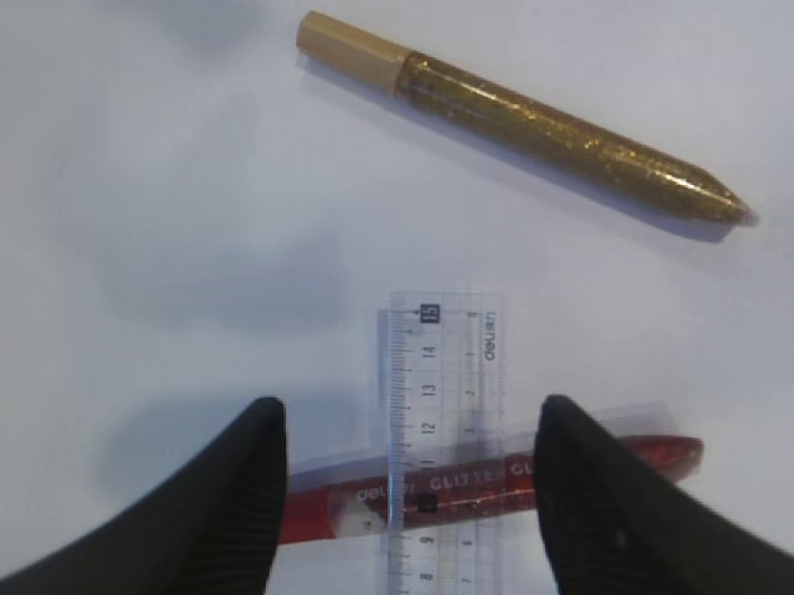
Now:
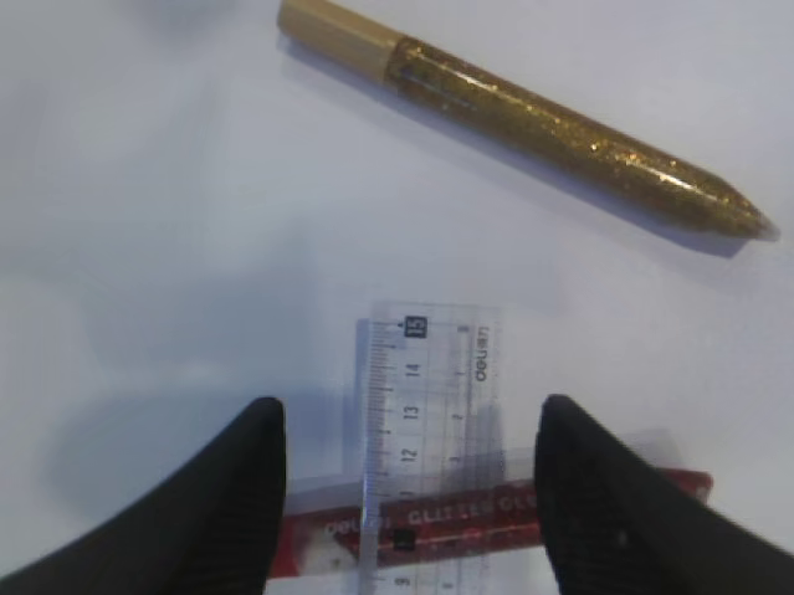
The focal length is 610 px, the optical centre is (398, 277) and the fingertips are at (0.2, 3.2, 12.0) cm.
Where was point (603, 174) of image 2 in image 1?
[595, 170]
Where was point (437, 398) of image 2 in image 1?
[452, 377]
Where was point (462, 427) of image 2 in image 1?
[475, 402]
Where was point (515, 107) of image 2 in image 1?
[513, 112]
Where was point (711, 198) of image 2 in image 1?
[695, 188]
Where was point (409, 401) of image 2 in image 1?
[427, 380]
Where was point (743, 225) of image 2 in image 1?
[725, 212]
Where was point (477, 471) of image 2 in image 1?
[490, 441]
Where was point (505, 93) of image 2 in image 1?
[504, 100]
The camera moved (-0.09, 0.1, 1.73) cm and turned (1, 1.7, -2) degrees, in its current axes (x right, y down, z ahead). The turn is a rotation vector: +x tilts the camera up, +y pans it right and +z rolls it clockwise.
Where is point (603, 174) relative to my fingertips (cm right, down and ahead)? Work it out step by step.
Same point in image 1: (595, 170)
Lens distortion: small
With the camera's turn undone = (595, 170) rotated by (-1, -1.7, 2) degrees = (578, 188)
Parallax in x = 578 - 603 = -25 px
Pixels from centre = 578 - 398 = 180 px
Depth = (focal length × move right - pixels from centre × move ahead) / parallax = (610 × (-0.09) - 180 × 1.73) / (-25) = (-54.9 - 311.4) / (-25) = -366.3 / (-25) = 14.7 cm
Right of the camera = (x - centre x) × depth / focal length = (603 - 398) × 14.7 / 610 = 4.9 cm
Down from the camera = (y - centre y) × depth / focal length = (174 - 277) × 14.7 / 610 = -2.5 cm
Offset = (right, down, depth) - fingertips = (4.9, -2.5, 14.7) - (0.2, 3.2, 12.0) = (4.7, -5.7, 2.7) cm
Between the fingers? no
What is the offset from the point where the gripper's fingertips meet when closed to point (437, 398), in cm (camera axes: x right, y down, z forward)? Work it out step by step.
Same point in image 1: (452, 377)
Lens distortion: small
With the camera's turn undone = (452, 377) rotated by (-1, -1.7, 2) degrees = (430, 389)
Parallax in y = 389 - 398 = -9 px, too small to triangulate
Depth ≈ 14.2 cm
Right of the camera = (x - centre x) × depth / focal length = (437 - 398) × 14.2 / 610 = 0.9 cm
Down from the camera = (y - centre y) × depth / focal length = (398 - 277) × 14.2 / 610 = 2.8 cm
Offset = (right, down, depth) - fingertips = (0.9, 2.8, 14.2) - (0.2, 3.2, 12.0) = (0.7, -0.4, 2.2) cm
Between the fingers? no
